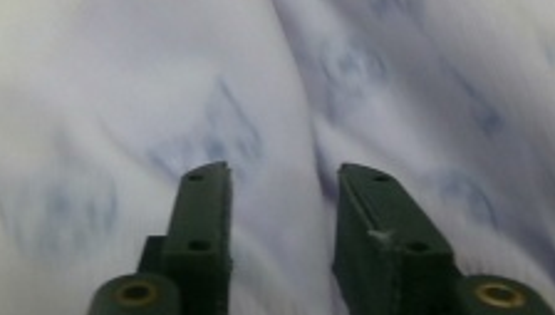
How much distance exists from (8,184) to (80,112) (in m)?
0.035

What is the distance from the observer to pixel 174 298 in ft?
0.226

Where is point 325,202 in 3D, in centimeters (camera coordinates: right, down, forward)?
(1.3, 1.3, 15.3)

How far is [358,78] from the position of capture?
172 millimetres

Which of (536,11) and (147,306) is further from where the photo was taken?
(536,11)

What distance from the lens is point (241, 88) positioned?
0.176 m

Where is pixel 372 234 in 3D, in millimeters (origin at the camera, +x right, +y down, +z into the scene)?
(15, 12, 85)

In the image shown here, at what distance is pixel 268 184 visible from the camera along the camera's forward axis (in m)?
0.157

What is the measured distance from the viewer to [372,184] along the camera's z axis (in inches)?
4.02

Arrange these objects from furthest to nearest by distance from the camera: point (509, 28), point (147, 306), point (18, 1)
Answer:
point (18, 1)
point (509, 28)
point (147, 306)

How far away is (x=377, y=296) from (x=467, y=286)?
0.014 meters

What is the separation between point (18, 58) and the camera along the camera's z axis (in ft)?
0.696

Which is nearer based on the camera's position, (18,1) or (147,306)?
(147,306)

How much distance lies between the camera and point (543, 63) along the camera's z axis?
0.145 m

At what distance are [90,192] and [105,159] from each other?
0.040 feet

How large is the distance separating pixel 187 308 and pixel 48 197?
115mm

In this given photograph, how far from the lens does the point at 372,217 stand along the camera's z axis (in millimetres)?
88

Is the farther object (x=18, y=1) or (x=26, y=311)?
(x=18, y=1)

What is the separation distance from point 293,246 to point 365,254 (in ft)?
0.191

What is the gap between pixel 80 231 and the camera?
16.6 centimetres

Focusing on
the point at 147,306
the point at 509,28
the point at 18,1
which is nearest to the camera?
the point at 147,306

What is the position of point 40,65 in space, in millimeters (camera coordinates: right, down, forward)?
(-94, -36, 208)

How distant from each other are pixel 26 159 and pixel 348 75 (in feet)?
0.368
